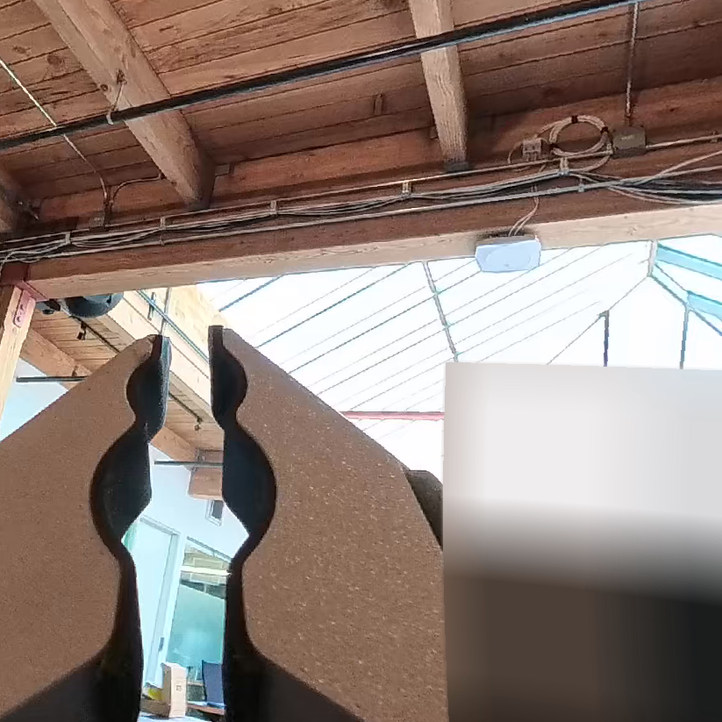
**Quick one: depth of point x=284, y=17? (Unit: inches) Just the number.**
112.1

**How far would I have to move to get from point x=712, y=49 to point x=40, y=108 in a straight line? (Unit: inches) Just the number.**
110.1

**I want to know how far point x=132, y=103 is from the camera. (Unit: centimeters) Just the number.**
289.9

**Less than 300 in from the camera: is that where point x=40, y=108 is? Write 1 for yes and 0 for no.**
1

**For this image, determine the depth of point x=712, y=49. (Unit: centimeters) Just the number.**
302.2

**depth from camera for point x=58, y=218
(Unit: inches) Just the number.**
151.3

